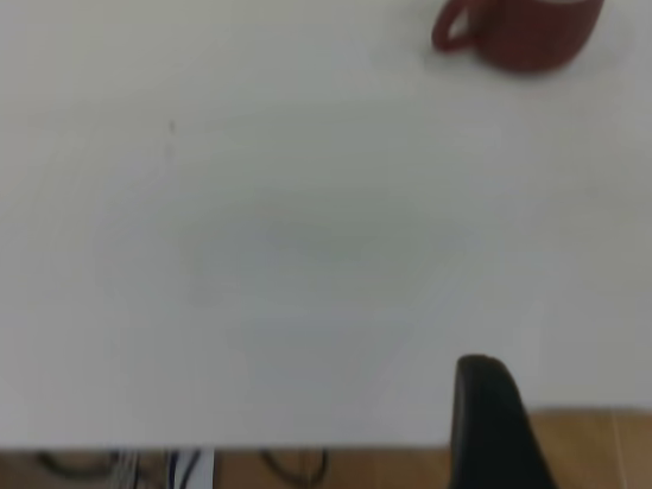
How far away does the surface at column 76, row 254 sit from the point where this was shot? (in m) Roughly 0.494 m.
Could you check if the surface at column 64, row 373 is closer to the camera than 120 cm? yes
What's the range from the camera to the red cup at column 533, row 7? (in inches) About 18.8 in from the camera.
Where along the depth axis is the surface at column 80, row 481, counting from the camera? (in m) 1.306 m, roughly.
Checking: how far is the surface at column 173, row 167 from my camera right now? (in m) The surface at column 173, row 167 sits about 0.517 m away.
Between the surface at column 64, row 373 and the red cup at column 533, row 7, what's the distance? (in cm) My estimate is 38.3 cm.
